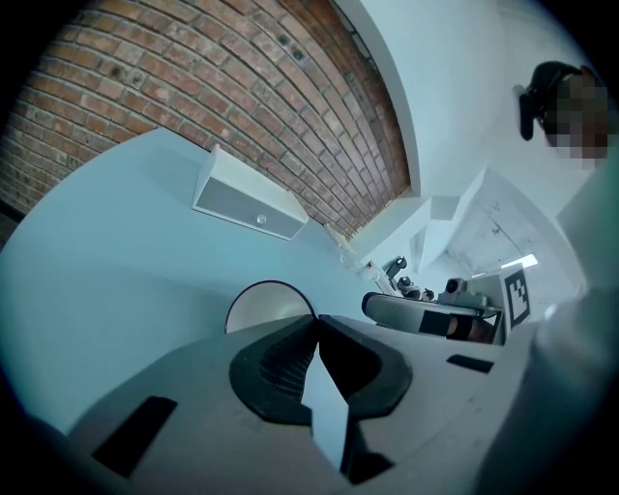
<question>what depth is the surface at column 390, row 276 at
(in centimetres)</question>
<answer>~226 centimetres</answer>
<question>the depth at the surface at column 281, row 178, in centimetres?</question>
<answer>~56 centimetres</answer>
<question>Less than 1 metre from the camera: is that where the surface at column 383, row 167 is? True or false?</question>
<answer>true</answer>
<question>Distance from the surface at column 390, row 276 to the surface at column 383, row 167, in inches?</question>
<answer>~80 inches</answer>
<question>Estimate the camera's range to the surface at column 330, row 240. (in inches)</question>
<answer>~29 inches</answer>
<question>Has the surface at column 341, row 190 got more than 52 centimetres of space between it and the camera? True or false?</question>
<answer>true</answer>
